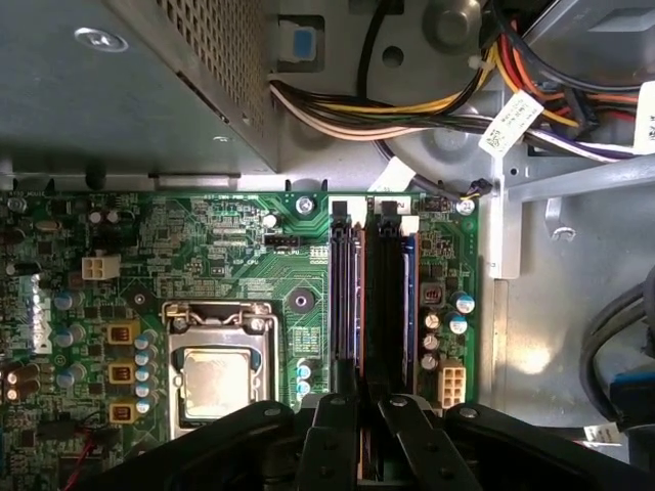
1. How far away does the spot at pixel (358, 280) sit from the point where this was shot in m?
0.160 m
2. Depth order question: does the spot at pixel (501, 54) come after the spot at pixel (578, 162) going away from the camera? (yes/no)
no
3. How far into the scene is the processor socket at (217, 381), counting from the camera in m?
0.184 m
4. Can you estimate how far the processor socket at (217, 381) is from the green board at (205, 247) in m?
0.061 m
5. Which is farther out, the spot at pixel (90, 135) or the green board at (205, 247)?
the green board at (205, 247)
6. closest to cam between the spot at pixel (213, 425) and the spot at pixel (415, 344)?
the spot at pixel (213, 425)
